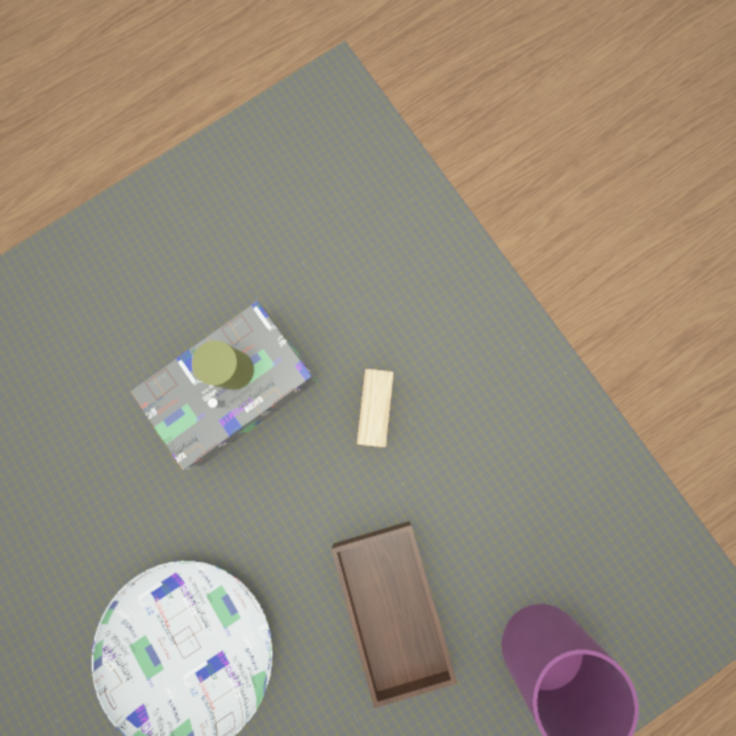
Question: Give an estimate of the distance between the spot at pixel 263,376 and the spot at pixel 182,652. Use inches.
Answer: 12.0

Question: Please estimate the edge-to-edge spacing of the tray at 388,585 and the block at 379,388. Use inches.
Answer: 3.4

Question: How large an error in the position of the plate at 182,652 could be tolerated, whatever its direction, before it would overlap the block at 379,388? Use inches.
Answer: 7.3

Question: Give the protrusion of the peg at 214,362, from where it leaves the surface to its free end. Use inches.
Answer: 2.3

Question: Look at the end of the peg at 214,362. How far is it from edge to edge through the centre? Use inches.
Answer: 1.6

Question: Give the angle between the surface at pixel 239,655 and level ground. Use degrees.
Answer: 0

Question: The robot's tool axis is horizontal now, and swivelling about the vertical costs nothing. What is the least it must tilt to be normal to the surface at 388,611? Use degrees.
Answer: 90

